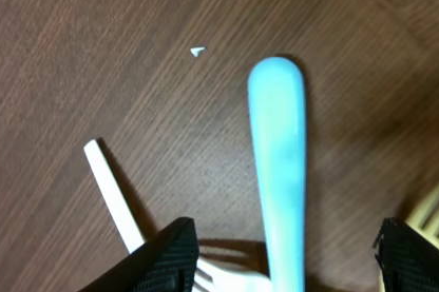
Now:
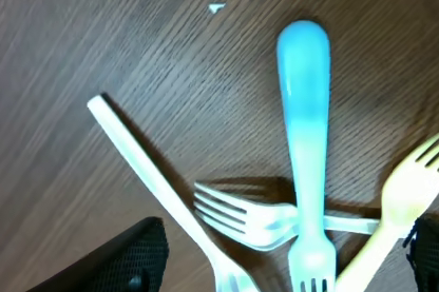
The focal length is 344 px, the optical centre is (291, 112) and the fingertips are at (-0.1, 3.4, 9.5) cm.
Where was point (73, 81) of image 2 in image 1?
[78, 126]
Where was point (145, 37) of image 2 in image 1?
[137, 83]
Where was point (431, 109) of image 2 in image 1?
[437, 159]
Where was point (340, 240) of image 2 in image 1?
out of view
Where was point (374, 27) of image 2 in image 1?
[354, 62]
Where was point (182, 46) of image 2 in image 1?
[167, 90]
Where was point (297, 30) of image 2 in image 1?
[267, 67]
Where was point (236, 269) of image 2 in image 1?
out of view
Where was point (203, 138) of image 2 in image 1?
[182, 189]
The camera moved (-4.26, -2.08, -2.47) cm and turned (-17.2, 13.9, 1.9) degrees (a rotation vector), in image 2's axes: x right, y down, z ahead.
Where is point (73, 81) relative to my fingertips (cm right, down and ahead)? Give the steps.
In image 1: (78, 126)
Lens distortion: small
Corrected for the turn = (78, 126) rotated by (17.2, -13.9, -1.9) degrees = (-74, 22)
Shift in x = -74 − 73 = -147 px
Pixels from centre = -74 − 291 = -365 px
Depth = (focal length × move right − pixels from centre × move ahead) / shift = (344 × (-4.26) − (-365) × (-2.47)) / (-147) = (-1465.44 − 901.55) / (-147) = -2366.99 / (-147) = 16.1 cm
Right of the camera = (x − centre x) × depth / focal length = (73 − 291) × 16.1 / 344 = -10.2 cm
Down from the camera = (y − centre y) × depth / focal length = (81 − 112) × 16.1 / 344 = -1.5 cm
Offset = (right, down, depth) − fingertips = (-10.2, -1.5, 16.1) − (-0.1, 3.4, 9.5) = (-10.1, -4.9, 6.6) cm
Between the fingers? no
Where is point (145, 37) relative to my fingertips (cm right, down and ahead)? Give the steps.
In image 1: (137, 83)
Lens distortion: small
Corrected for the turn = (137, 83) rotated by (17.2, -13.9, -1.9) degrees = (0, -34)
Shift in x = 0 − 145 = -145 px
Pixels from centre = 0 − 291 = -291 px
Depth = (focal length × move right − pixels from centre × move ahead) / shift = (344 × (-4.26) − (-291) × (-2.47)) / (-145) = (-1465.44 − 718.77) / (-145) = -2184.21 / (-145) = 15.1 cm
Right of the camera = (x − centre x) × depth / focal length = (145 − 291) × 15.1 / 344 = -6.4 cm
Down from the camera = (y − centre y) × depth / focal length = (37 − 112) × 15.1 / 344 = -3.3 cm
Offset = (right, down, depth) − fingertips = (-6.4, -3.3, 15.1) − (-0.1, 3.4, 9.5) = (-6.3, -6.7, 5.6) cm
Between the fingers? no
